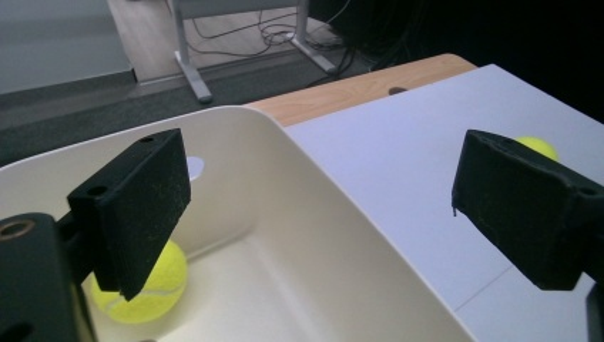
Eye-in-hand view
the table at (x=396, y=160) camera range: 419 mm
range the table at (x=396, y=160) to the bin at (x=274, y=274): 231 mm
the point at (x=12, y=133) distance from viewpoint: 1317 mm
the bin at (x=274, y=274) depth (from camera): 289 mm
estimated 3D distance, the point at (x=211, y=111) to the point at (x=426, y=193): 282 mm
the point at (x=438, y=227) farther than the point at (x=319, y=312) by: 90 mm
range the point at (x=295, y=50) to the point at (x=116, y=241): 2203 mm
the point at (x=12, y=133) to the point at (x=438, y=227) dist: 1714 mm
